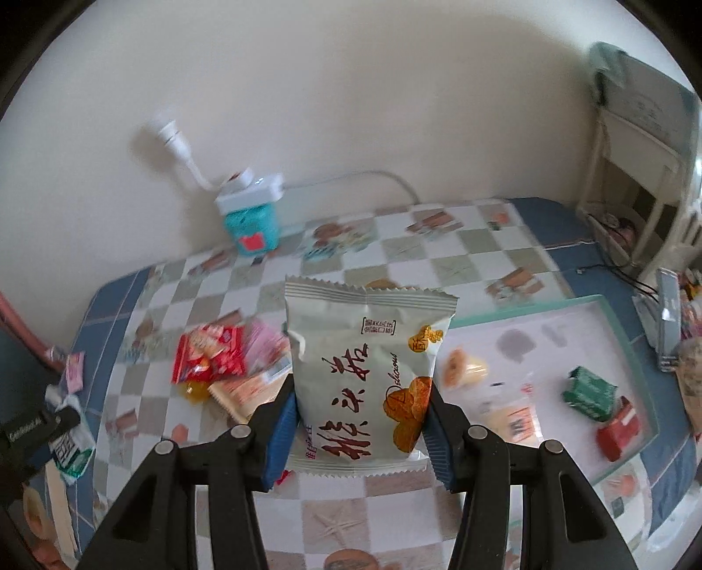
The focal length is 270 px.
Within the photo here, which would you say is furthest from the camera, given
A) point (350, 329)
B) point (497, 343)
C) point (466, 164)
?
point (466, 164)

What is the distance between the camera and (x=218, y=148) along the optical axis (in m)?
0.356

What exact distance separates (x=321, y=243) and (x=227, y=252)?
198 mm

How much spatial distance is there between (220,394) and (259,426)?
0.644 feet

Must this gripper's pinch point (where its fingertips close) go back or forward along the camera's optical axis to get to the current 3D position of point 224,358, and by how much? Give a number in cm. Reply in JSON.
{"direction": "forward", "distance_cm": 12.1}

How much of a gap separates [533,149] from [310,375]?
609 millimetres

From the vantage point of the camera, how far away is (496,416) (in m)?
0.207

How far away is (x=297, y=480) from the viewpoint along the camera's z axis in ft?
0.760

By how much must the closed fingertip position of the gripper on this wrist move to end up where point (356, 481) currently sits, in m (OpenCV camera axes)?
(-0.001, 0.134, 0.098)

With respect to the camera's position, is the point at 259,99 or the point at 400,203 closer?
the point at 259,99

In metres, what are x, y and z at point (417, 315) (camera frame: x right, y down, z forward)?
(0.022, 0.002, 0.095)

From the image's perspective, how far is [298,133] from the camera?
0.366 m

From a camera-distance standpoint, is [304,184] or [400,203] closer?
[304,184]

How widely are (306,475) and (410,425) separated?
204mm

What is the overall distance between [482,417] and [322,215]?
43.6 cm

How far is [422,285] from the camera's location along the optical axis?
1.209 feet

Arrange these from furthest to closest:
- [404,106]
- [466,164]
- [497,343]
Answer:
1. [466,164]
2. [404,106]
3. [497,343]

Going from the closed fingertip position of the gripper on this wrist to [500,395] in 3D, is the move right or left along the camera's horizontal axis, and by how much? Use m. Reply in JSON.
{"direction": "right", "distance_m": 0.158}

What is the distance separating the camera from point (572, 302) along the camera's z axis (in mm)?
286

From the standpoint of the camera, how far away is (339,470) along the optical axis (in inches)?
4.05

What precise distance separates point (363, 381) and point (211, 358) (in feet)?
0.716

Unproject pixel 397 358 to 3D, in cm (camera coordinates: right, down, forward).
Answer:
(1.5, 1.7, 9.3)

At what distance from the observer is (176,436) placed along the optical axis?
0.266 meters

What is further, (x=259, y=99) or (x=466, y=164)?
(x=466, y=164)

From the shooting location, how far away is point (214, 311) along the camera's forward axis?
390 millimetres

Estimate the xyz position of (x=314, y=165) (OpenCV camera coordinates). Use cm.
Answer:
(-7.1, -24.7, 41.6)

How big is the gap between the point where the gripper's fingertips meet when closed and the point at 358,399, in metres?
0.036
